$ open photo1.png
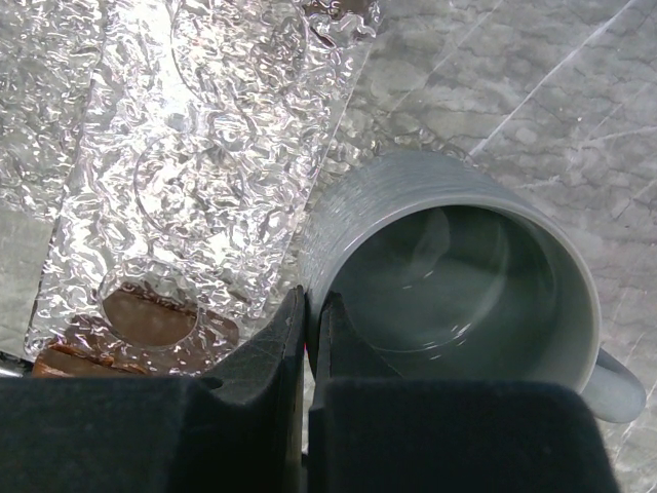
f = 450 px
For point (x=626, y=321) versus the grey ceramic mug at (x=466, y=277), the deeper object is point (x=626, y=321).
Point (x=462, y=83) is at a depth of 20 cm.
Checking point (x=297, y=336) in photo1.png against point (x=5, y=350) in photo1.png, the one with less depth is point (x=297, y=336) in photo1.png.
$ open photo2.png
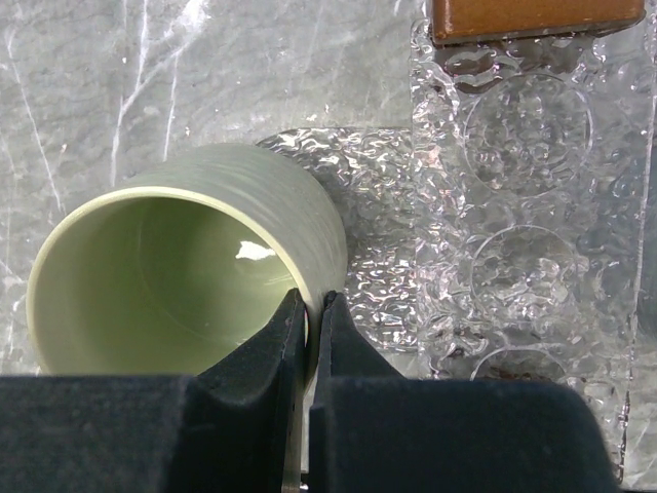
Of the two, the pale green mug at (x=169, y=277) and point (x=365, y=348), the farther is the pale green mug at (x=169, y=277).
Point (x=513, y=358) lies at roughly 16 cm from the camera.
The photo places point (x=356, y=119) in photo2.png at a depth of 22 cm.
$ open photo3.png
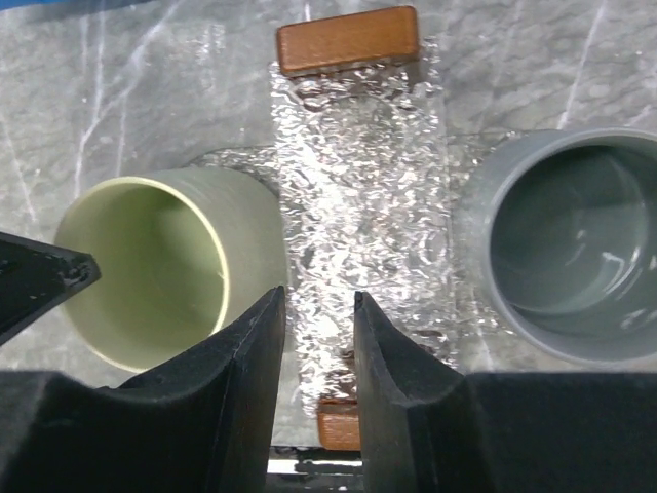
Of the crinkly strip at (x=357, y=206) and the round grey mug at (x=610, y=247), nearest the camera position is the crinkly strip.
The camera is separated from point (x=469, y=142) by 25 cm.
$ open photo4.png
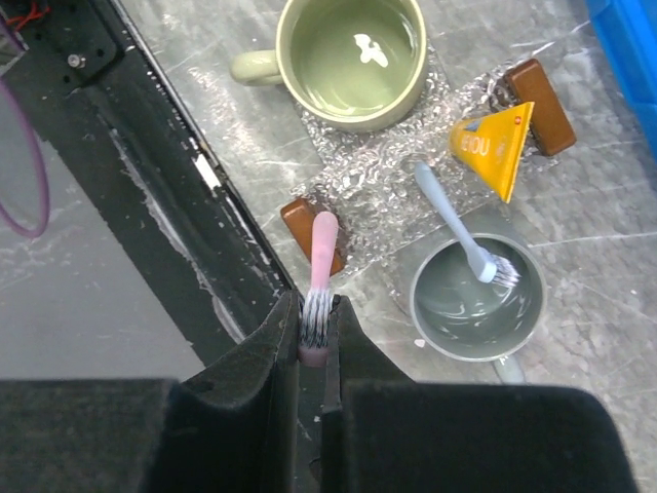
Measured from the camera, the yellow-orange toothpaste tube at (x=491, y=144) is 23 cm away.
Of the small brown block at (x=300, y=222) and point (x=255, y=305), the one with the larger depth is point (x=255, y=305).
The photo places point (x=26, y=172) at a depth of 42 cm.
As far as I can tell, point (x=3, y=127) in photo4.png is 41 cm from the camera.
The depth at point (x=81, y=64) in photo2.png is 24 cm.
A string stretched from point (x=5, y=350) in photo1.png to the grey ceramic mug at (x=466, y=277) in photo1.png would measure 24 cm.
